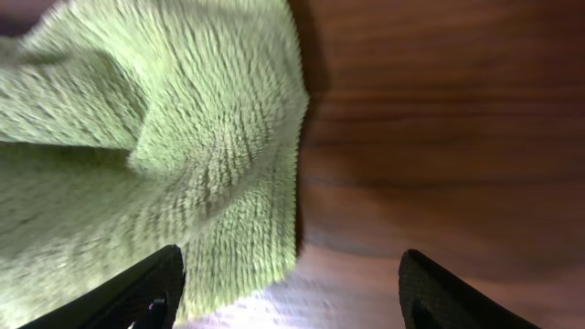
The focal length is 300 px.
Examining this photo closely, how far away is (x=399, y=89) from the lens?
0.390 ft

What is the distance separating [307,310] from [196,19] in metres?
0.14

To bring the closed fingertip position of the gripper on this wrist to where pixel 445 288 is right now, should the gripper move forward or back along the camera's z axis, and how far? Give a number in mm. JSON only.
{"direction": "back", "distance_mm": 26}

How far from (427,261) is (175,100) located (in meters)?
0.12

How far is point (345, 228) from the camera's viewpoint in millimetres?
126

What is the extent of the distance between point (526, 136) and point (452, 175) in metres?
0.03

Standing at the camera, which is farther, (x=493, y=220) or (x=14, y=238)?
(x=14, y=238)

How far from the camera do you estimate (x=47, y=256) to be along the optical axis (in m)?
0.14

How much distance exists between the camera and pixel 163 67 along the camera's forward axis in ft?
0.43

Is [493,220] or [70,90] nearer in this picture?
[493,220]

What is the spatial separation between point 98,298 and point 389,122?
109 mm

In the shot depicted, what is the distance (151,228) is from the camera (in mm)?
132

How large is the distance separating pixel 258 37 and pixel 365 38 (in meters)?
0.04

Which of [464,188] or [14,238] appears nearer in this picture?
[464,188]

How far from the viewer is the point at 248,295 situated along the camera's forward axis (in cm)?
13.7

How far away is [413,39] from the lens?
0.12 metres

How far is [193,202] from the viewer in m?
0.13

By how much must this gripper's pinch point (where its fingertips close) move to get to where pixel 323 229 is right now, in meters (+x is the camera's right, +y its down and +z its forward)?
(0.015, -0.006, 0.033)

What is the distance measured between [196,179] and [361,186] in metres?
0.07

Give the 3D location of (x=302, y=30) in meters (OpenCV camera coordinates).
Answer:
(0.005, -0.057, 0.128)

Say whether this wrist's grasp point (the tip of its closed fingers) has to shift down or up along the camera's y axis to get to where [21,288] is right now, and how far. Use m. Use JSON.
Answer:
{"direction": "down", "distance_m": 0.023}

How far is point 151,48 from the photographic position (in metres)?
0.13

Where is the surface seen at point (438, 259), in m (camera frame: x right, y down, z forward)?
(0.059, 0.038, 0.117)

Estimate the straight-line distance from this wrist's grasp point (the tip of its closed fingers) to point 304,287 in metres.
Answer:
0.04

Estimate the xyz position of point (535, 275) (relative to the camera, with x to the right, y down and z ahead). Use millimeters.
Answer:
(91, 42, 109)
